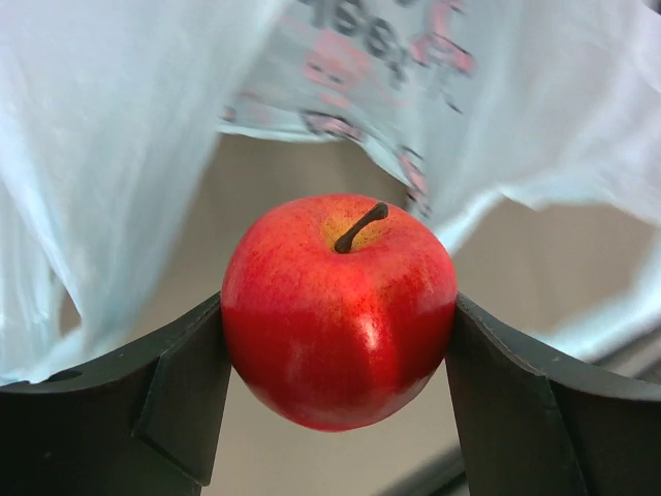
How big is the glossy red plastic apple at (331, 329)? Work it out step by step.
Real span: about 7.6 cm
Endpoints: (309, 428), (361, 196)
Span in pixels = sqrt((361 - 309)^2 + (428 - 196)^2) = 238 px
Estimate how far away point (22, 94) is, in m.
0.197
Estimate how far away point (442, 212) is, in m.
0.311
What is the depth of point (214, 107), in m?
0.236
